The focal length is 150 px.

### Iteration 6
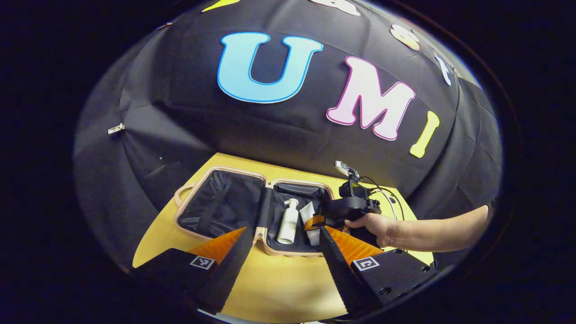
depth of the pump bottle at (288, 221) 40.5 cm.
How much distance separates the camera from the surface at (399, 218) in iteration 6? 54.8 cm.
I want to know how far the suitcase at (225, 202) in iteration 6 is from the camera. 38.9 cm.

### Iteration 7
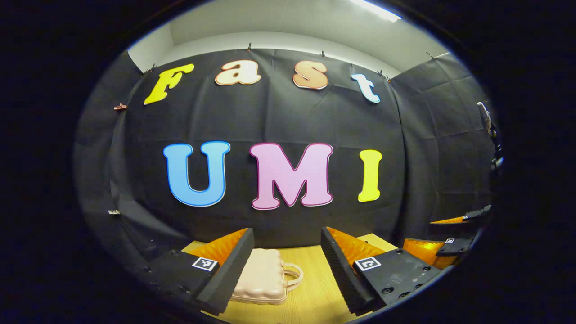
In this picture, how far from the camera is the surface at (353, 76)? 69.9 cm.
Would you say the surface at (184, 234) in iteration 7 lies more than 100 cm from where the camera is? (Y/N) N.
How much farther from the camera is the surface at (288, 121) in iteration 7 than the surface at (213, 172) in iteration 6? 16.9 cm.
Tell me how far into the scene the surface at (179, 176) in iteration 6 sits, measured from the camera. 61.5 cm.
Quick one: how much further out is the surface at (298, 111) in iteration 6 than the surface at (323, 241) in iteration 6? 34.7 cm.
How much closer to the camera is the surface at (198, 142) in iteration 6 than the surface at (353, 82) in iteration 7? 9.7 cm.
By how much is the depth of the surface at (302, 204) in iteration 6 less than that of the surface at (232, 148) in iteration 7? 8.3 cm.
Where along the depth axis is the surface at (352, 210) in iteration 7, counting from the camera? 68.3 cm.
